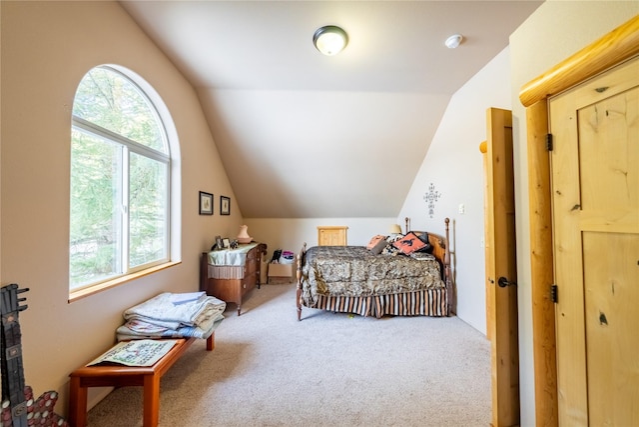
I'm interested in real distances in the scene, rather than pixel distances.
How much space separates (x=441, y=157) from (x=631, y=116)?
2.61 metres

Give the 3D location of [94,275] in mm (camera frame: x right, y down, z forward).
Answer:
(-1617, 445, 1693)

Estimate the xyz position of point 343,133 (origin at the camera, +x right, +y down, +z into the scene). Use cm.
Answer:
(36, -116, 344)

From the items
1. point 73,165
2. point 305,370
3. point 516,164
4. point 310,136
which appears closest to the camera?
point 516,164

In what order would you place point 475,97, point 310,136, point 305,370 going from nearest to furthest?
1. point 305,370
2. point 475,97
3. point 310,136

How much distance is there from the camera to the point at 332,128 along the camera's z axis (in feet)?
11.0

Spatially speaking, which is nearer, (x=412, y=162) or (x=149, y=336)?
(x=149, y=336)

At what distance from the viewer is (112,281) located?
1750mm

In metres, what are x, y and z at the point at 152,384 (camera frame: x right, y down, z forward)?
(-0.96, 0.98, 1.36)

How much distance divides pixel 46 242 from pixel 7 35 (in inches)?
39.8

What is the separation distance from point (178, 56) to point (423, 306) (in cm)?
382

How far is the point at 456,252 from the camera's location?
2920 mm

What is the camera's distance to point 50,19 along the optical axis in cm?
131

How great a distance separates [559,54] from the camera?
1.05 metres

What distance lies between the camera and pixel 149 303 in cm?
192

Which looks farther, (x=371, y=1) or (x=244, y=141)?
(x=244, y=141)

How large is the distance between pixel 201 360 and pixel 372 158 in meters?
3.38

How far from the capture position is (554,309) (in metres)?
1.06

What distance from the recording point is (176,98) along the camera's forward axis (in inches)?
99.2

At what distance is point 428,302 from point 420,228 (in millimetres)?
1387

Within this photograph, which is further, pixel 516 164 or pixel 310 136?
pixel 310 136

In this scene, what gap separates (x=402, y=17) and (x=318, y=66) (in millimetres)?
899

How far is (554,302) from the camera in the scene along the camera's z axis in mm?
1058
